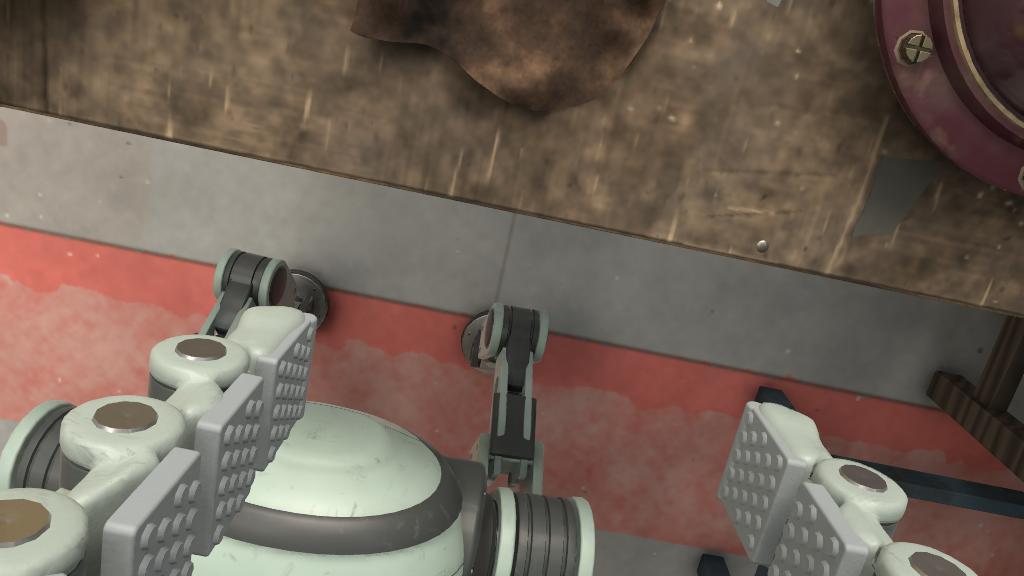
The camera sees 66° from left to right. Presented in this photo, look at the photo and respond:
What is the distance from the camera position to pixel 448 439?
1.148 meters

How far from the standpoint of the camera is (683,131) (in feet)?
1.160

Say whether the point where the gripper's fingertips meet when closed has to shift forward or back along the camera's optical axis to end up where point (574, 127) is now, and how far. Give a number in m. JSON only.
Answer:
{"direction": "forward", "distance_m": 0.206}

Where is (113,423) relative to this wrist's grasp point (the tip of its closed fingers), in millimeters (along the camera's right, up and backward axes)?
(-53, 10, 47)

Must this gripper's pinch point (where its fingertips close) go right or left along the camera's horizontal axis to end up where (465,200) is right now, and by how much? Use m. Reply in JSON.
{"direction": "left", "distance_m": 0.024}

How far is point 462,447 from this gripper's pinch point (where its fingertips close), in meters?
1.029

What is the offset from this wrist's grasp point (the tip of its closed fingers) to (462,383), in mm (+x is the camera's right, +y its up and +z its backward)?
(-73, -109, -972)

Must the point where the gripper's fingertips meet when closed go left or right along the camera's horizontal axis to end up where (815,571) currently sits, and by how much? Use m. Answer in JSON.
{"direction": "right", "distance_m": 0.044}

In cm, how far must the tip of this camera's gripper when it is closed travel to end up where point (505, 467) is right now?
69.3

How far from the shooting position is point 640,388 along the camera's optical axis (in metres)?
1.119

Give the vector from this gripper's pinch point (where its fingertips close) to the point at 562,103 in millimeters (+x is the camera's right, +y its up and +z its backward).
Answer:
(20, 110, -202)

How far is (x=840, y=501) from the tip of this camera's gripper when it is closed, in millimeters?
55

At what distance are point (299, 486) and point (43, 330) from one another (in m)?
0.785

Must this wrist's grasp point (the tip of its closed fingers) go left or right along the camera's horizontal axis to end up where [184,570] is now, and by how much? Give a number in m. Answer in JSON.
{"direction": "left", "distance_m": 0.046}

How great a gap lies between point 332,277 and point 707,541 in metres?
0.691

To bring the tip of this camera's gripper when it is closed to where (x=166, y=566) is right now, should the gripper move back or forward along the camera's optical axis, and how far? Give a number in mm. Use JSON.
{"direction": "back", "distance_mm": 50}

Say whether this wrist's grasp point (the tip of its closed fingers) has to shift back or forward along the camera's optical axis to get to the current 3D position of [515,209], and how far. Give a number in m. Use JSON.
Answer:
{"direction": "forward", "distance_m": 0.219}

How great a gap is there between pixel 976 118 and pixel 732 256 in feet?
0.375

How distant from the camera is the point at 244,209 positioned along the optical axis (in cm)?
104.2

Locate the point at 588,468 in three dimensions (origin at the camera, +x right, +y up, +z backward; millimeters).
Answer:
(114, -268, -1161)
